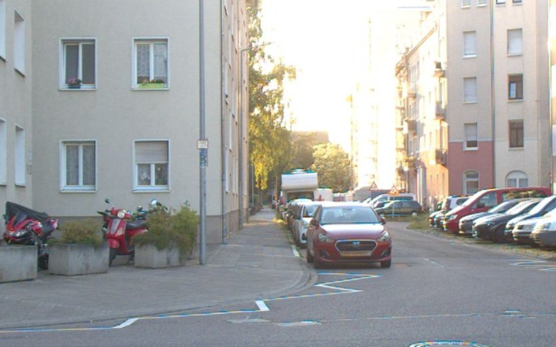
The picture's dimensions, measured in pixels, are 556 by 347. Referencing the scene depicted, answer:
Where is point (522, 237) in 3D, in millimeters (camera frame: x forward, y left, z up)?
(34605, -7829, -1959)

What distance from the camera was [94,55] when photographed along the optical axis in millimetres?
34796

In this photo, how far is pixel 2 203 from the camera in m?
24.4

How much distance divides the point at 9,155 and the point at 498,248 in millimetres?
18780

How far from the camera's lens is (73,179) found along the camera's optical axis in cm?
3470

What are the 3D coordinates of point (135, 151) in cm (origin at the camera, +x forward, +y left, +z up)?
(3442, 453, 68)

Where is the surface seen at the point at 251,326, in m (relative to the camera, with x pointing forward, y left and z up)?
(14.43, 0.36, -1.94)

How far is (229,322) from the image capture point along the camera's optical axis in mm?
15244

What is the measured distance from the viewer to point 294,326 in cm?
1414

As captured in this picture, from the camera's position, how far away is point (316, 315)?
15690 millimetres

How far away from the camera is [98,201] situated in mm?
34323

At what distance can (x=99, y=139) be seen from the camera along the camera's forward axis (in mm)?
34372

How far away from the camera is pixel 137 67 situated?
3474 centimetres

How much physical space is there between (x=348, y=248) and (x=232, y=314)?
834cm
